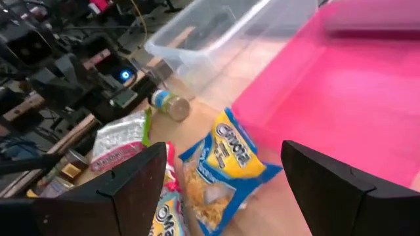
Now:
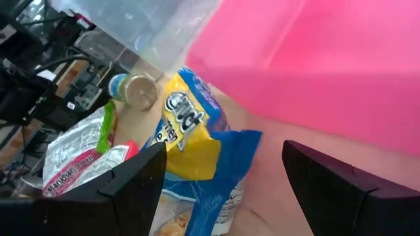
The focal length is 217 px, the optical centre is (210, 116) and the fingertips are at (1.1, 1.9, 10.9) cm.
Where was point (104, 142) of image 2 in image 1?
[146, 138]
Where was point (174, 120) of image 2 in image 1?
[227, 145]
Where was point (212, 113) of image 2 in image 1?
[252, 148]
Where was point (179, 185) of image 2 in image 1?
[228, 181]
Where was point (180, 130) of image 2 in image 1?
[231, 151]
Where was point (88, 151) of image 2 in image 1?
[136, 142]
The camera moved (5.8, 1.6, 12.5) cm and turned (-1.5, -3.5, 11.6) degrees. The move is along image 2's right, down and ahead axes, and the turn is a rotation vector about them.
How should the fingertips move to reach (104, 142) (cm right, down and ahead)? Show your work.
Same point in image 1: (146, 138)
Lens distortion: small
With the camera's turn undone = (146, 138) rotated by (1.5, 3.5, -11.6) degrees = (165, 143)
Disparity in x = 165 − 104 = 61 px
Pixels from centre = 165 − 210 = -45 px
Depth = (focal length × move right − pixels from centre × move ahead) ÷ disparity = (217 × 5.8 − (-45) × 12.5) ÷ 61 = (1258.6 − (-562.5)) ÷ 61 = 1821.1 ÷ 61 = 29.9 cm
Right of the camera = (x − centre x) × depth ÷ focal length = (104 − 210) × 29.9 ÷ 217 = -14.6 cm
Down from the camera = (y − centre y) × depth ÷ focal length = (142 − 116) × 29.9 ÷ 217 = 3.6 cm
From the fingertips = (right, down, depth) − fingertips = (-14.6, 3.6, 29.9) − (1.1, 1.9, 10.9) = (-15.7, 1.7, 19.0) cm
Would closing now pinch that exact spot? no
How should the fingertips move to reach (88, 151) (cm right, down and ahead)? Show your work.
Same point in image 1: (136, 142)
Lens distortion: small
With the camera's turn undone = (136, 142) rotated by (1.5, 3.5, -11.6) degrees = (157, 149)
Disparity in x = 157 − 88 = 69 px
Pixels from centre = 157 − 210 = -53 px
Depth = (focal length × move right − pixels from centre × move ahead) ÷ disparity = (217 × 5.8 − (-53) × 12.5) ÷ 69 = (1258.6 − (-662.5)) ÷ 69 = 1921.1 ÷ 69 = 27.8 cm
Right of the camera = (x − centre x) × depth ÷ focal length = (88 − 210) × 27.8 ÷ 217 = -15.6 cm
Down from the camera = (y − centre y) × depth ÷ focal length = (151 − 116) × 27.8 ÷ 217 = 4.5 cm
From the fingertips = (right, down, depth) − fingertips = (-15.6, 4.5, 27.8) − (1.1, 1.9, 10.9) = (-16.7, 2.6, 16.9) cm
Would closing now pinch that exact spot? no
